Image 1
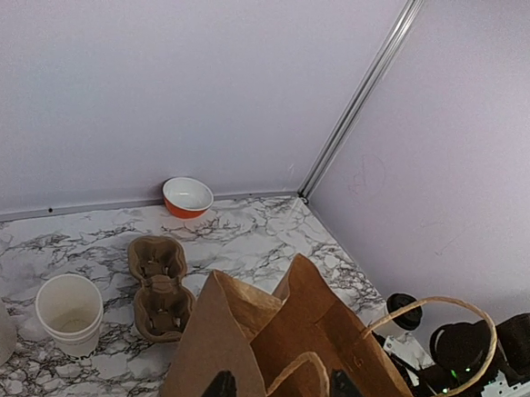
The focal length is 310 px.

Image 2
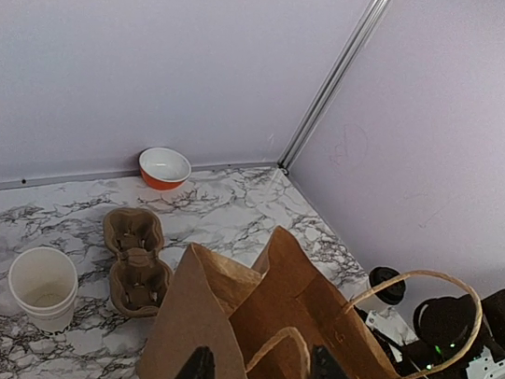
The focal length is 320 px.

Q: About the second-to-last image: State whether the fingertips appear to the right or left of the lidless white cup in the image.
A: Right
